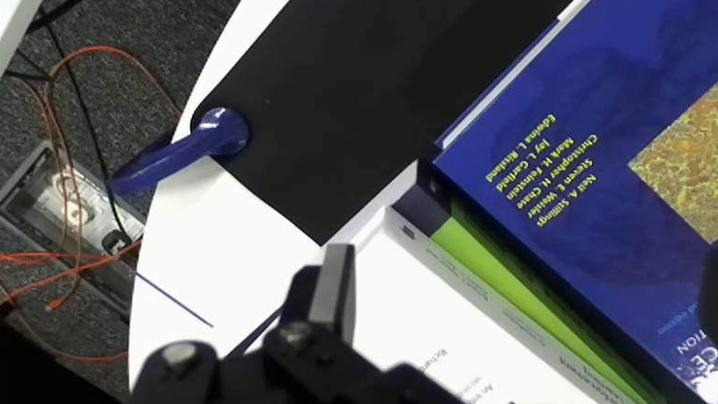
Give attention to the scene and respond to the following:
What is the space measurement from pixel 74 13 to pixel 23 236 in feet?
1.536

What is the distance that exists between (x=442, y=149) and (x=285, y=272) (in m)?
0.146

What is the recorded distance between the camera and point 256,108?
396 millimetres

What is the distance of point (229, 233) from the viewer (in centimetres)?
43.4

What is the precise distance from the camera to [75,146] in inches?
48.39

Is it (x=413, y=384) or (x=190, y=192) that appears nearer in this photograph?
(x=413, y=384)

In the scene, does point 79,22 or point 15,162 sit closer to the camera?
point 79,22

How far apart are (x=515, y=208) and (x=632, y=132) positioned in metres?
0.077

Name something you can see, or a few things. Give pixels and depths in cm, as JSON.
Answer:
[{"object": "blue book", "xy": [624, 90], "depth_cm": 33.5}, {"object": "white-covered book", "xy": [411, 312], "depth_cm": 34.8}, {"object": "green-spined book", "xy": [527, 306], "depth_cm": 38.3}]

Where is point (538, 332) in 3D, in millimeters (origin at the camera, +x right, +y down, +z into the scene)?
(108, 78, 374)

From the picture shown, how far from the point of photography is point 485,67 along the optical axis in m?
0.372

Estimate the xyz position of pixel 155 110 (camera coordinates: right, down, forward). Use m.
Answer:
(-0.369, -0.167, 1.184)

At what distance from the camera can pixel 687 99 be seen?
33.4 cm

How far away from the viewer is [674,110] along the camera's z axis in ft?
1.105

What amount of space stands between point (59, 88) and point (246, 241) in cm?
91.4

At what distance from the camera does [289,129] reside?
0.399m

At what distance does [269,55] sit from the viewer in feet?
1.257

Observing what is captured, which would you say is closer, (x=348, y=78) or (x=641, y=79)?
(x=641, y=79)
